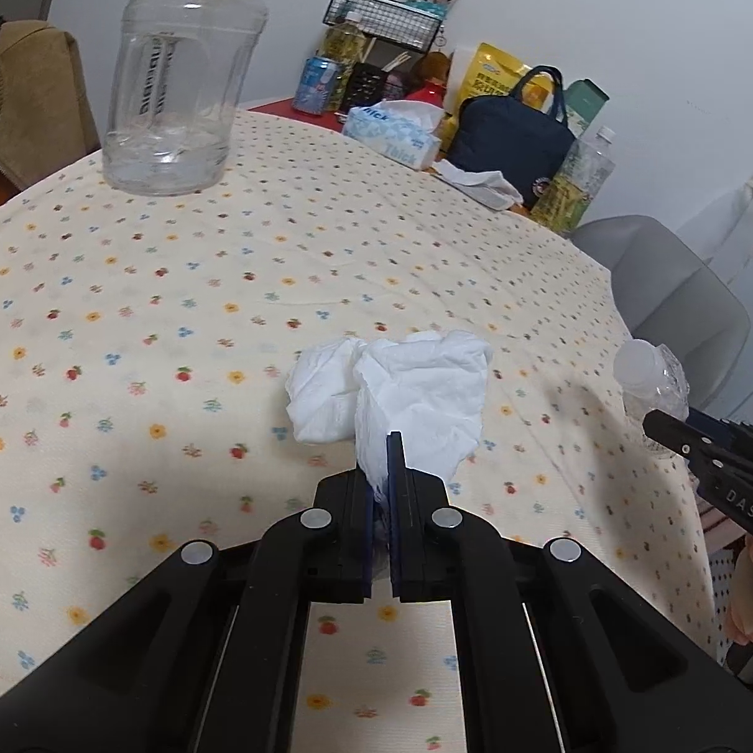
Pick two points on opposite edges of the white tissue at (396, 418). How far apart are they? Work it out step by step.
True size ≈ 7.0 cm
Edge pixels: (294, 428), (481, 411)
Apparent size = √((481 - 294)² + (428 - 411)²) = 188 px
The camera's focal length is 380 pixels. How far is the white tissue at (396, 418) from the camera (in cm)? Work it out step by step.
Depth = focal length × true size / apparent size = 380 × 7.0 / 188 = 14.1 cm
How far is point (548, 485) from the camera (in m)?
0.201
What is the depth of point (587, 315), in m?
0.410
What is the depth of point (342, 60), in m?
0.608
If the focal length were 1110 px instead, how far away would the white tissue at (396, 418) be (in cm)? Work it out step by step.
Depth = focal length × true size / apparent size = 1110 × 7.0 / 188 = 41.3 cm
